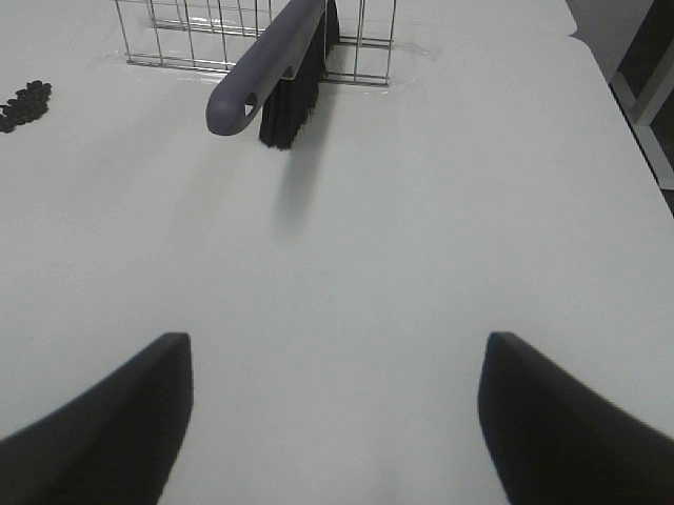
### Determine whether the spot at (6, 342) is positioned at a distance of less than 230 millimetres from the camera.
Nope

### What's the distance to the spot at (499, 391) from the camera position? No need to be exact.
110 millimetres.

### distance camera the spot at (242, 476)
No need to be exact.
It's about 317 millimetres away.

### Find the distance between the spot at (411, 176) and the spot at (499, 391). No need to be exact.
Approximately 398 millimetres.

